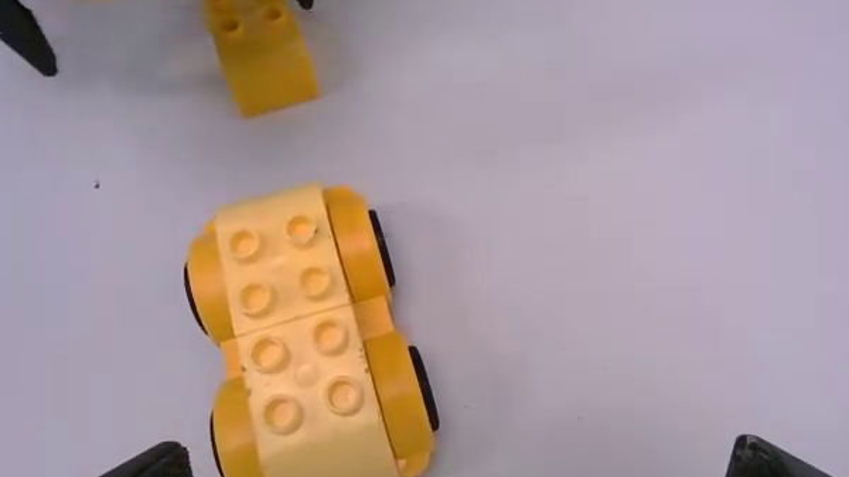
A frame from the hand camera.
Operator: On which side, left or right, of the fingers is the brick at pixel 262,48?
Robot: left
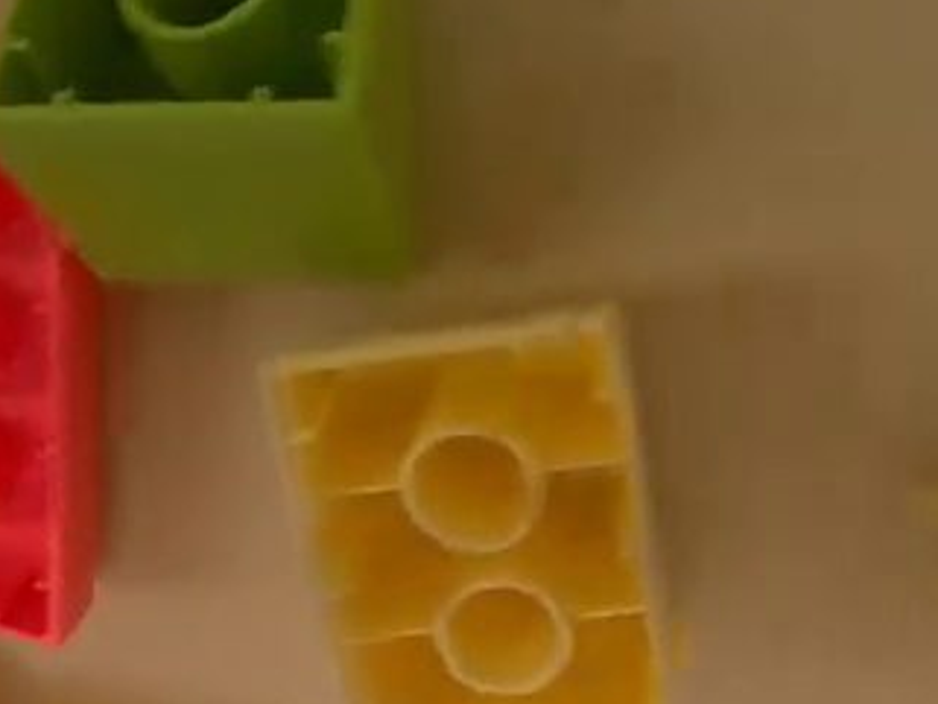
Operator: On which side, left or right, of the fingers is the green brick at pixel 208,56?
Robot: left
